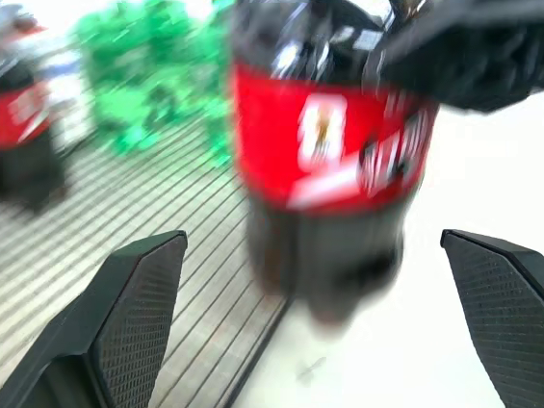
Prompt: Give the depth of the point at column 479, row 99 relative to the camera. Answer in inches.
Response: 3.8 inches

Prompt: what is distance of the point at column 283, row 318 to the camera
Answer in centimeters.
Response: 23.9 centimeters

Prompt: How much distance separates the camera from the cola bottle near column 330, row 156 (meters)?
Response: 0.106 meters

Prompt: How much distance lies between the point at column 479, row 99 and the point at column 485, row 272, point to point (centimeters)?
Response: 4.5 centimeters

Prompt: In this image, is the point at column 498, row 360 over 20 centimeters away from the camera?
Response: no

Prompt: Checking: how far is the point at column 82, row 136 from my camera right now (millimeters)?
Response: 394 millimeters

